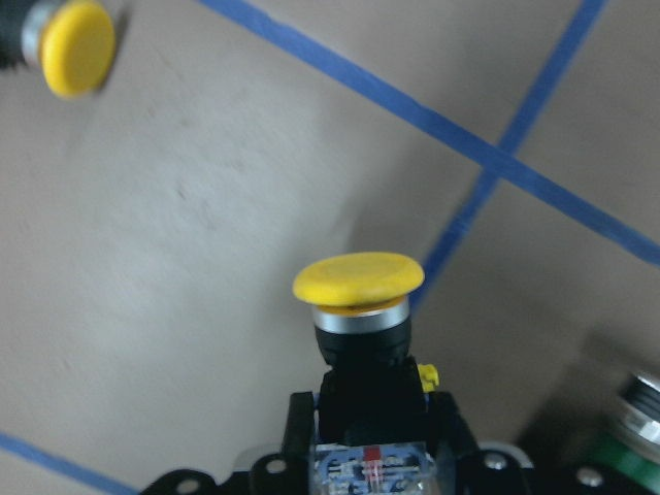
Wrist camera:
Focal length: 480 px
What distance separates pixel (238, 117) from the camera, in centimeters? Approximately 21.3 cm
In this image, which is closer: pixel (155, 109) or pixel (545, 426)? Pixel (155, 109)
How far off is pixel (584, 339) from whoever took this picture, in centimeters? Approximately 24.2 cm
Range to pixel (119, 209), in centimeters? Approximately 21.8 cm
How far is pixel (47, 380) from me, looking through this camera, in centimeters? Approximately 23.3 cm
I'd like the distance from the camera to pixel (524, 324). (Unit: centimeters) Approximately 23.9 cm
